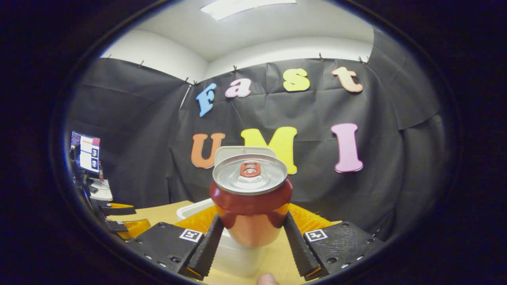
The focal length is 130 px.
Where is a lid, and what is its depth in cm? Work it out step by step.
Location: (248, 173)
Edges: (212, 174), (287, 174)
Span in the image = 287 - 212 = 75 px
True span: about 5.6 cm
Depth = focal length * true span / span in the image = 130 * 5.6 / 75 = 9.7 cm
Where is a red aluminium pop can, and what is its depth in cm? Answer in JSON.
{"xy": [250, 189], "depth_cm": 7.7}
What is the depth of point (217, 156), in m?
0.38
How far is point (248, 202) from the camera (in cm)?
7.5
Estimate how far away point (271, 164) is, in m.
0.10
